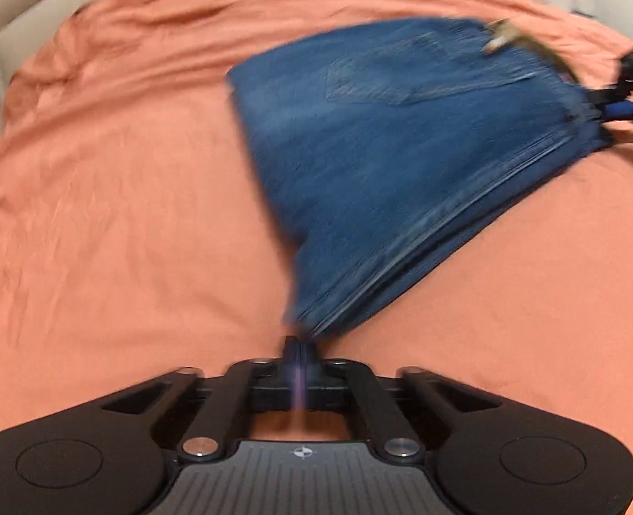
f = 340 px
whether point (x=59, y=345) is farther from the viewer than point (x=386, y=372)
(Y/N) -> Y
Which one's nearer, point (x=266, y=371) or point (x=75, y=205)? Tell me briefly. -> Point (x=266, y=371), it seems.
What distance separates point (x=533, y=353) from the camera, in cm? Tell me briefly. -> Depth: 12 centimeters.
Work out how far point (x=367, y=479) is from the camera's viewpoint. (in cm) Answer in a sentence. -> The depth is 5 centimeters.
What is the direct line distance between point (x=367, y=479) and point (x=533, y=353), in cm? Tell me briefly. -> Around 11 centimeters, point to point.
How far do you reckon point (x=491, y=11) is from point (x=266, y=371), in cm? Tell me briefly. -> Best guess: 70 centimeters.
Along the viewing direction, how far away is point (x=491, y=11), in cm? Tell me briefly. -> Estimated at 45 centimeters.
